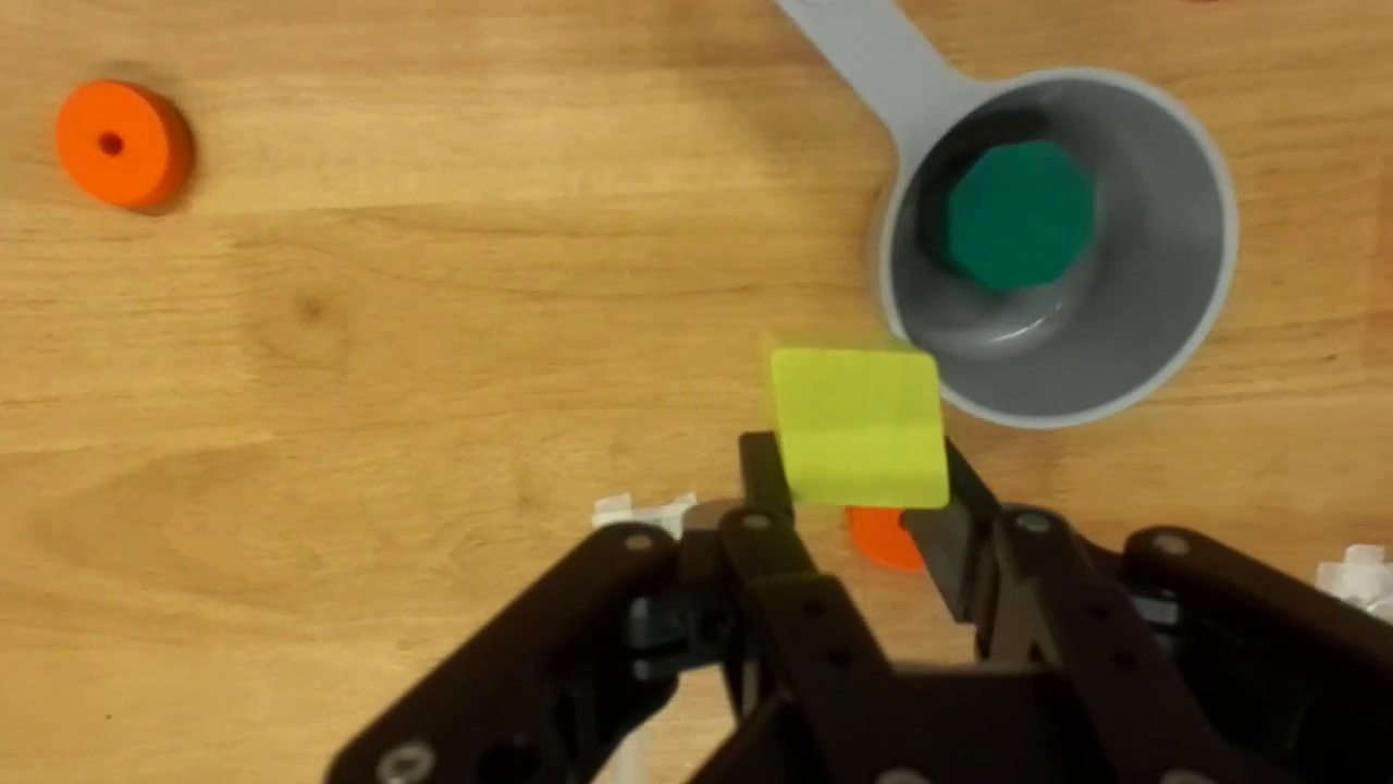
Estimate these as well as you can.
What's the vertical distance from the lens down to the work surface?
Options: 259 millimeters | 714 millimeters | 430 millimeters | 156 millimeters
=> 259 millimeters
